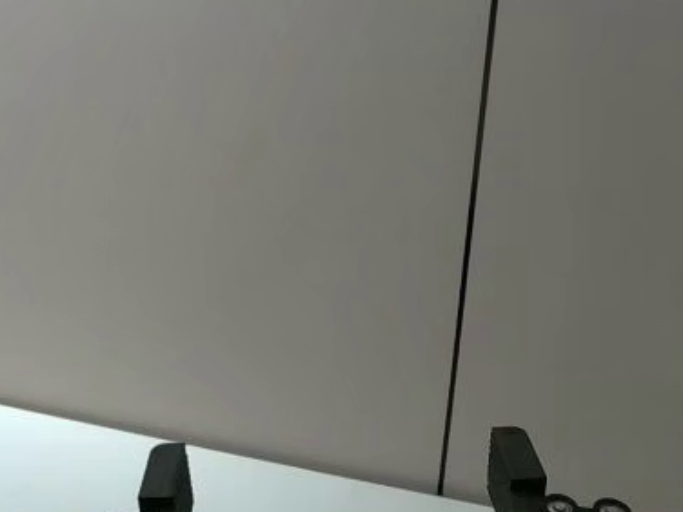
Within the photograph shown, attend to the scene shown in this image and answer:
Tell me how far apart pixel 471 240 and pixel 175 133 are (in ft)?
0.757

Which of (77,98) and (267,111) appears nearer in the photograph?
(267,111)

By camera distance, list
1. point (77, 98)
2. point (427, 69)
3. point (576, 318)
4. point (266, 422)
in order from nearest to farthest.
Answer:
point (427, 69), point (576, 318), point (77, 98), point (266, 422)

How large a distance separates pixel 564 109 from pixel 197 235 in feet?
0.927

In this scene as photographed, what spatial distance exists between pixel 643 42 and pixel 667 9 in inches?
0.83

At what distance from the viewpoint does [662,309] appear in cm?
48.7

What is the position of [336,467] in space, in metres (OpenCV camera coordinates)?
(-0.004, 0.180, 0.603)

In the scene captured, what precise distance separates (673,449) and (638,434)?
26 mm

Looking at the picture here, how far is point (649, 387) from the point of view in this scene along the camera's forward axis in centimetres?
50.9

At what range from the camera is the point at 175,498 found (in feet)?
0.516

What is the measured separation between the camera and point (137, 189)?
55.6 centimetres

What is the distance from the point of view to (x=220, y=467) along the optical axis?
0.596m

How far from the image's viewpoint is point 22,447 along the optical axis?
23.92 inches

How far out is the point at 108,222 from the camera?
22.60 inches

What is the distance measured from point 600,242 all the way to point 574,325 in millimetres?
64

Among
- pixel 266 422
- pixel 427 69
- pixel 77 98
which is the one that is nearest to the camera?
pixel 427 69

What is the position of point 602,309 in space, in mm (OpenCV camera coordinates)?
(180, 37, 498)

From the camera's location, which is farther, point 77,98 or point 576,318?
point 77,98

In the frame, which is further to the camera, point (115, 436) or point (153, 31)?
point (115, 436)

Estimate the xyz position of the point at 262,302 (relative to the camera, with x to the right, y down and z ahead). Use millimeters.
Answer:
(-63, 37, 565)

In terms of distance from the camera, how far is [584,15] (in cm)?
43.8

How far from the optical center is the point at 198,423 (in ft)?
2.046

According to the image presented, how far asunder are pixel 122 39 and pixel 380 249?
24.1 cm
